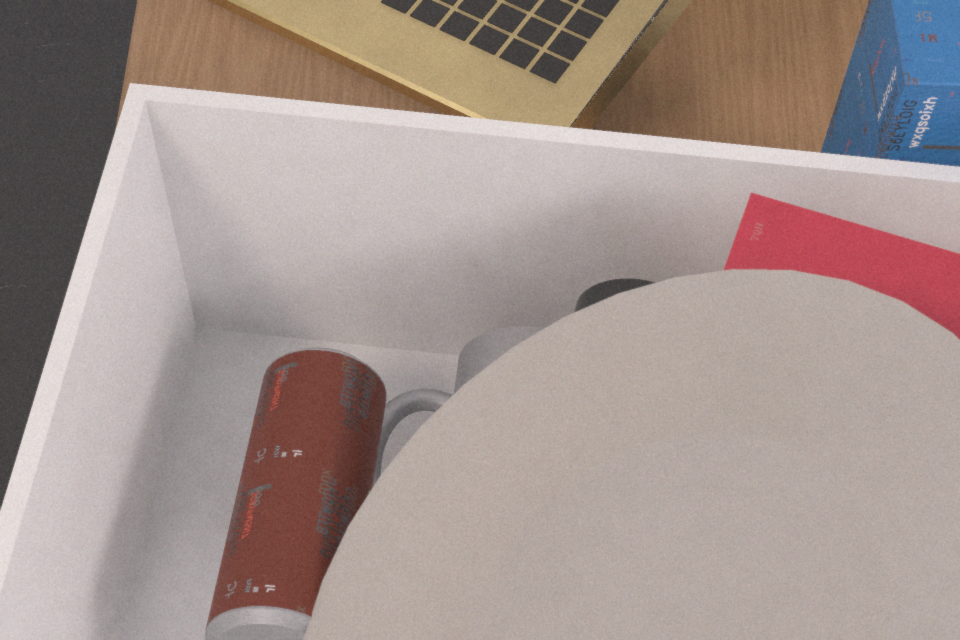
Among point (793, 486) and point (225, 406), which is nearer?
point (793, 486)

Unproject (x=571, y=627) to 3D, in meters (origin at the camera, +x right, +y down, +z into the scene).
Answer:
(0.031, 0.105, 0.549)

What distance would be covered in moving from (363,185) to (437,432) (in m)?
0.121

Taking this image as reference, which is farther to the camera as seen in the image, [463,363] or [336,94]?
[336,94]

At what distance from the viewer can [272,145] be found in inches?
25.89

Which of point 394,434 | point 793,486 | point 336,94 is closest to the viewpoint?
point 793,486

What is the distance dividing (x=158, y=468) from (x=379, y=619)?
0.631ft

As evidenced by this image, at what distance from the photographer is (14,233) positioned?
1750 millimetres

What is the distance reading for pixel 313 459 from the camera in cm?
63.0

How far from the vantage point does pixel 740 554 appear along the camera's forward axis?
0.531m

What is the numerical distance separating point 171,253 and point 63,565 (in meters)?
0.170

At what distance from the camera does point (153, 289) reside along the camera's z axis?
689 millimetres

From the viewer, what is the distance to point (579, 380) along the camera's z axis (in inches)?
23.63

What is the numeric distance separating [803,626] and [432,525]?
153mm

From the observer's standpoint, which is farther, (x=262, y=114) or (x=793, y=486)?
(x=262, y=114)

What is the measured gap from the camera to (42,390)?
0.568m

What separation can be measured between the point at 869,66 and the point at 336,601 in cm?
31.1

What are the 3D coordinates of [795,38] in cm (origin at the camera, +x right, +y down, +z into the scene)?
(17.6, -15.7, 90.0)

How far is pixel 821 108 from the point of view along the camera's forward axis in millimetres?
873

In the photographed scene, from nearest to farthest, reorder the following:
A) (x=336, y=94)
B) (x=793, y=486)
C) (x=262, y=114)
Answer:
(x=793, y=486), (x=262, y=114), (x=336, y=94)

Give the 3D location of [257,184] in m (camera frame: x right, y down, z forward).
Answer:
(-0.094, -0.057, 0.681)

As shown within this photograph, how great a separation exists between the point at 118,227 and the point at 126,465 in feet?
0.360

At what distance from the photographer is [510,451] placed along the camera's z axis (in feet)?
1.972
